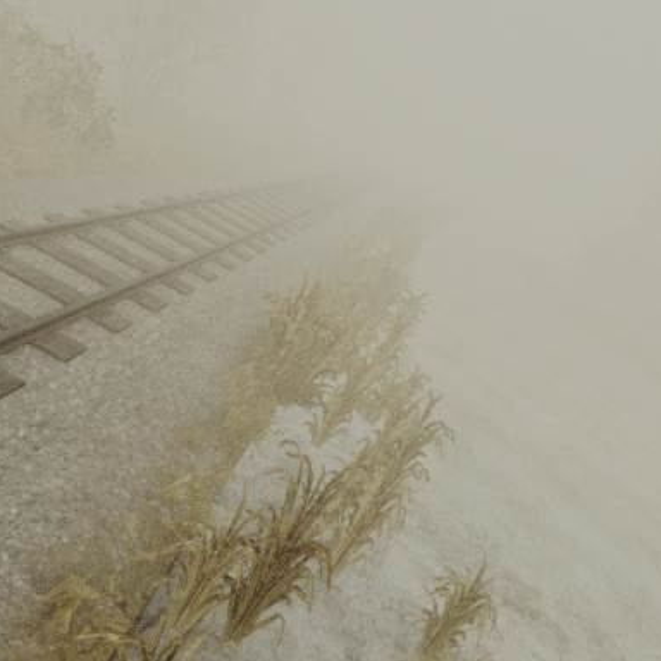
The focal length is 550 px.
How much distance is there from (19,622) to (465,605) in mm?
3954

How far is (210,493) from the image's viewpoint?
6487mm

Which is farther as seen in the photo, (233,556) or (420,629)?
(420,629)

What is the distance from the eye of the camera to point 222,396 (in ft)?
24.7

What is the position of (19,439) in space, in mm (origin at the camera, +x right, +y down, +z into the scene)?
(-2699, 950, 5153)

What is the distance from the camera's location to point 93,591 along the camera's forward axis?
4.57 m

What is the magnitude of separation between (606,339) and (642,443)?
56.5ft

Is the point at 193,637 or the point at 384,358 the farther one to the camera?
the point at 384,358

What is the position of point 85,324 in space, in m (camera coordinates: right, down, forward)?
(-2.95, -0.09, 7.03)

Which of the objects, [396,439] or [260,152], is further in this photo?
[260,152]

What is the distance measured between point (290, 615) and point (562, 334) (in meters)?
26.2

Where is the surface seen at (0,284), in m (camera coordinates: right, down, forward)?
(-3.87, -0.56, 6.94)

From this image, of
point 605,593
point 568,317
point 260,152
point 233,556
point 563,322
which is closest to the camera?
point 233,556

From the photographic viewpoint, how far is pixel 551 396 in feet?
58.2

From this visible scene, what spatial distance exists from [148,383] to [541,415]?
39.7 ft

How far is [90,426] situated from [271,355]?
319 centimetres

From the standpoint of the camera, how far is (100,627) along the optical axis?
14.9 feet

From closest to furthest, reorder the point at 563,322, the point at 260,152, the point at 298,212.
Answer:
the point at 298,212 → the point at 260,152 → the point at 563,322

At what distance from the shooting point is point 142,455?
19.0 ft

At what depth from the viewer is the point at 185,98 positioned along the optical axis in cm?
3079
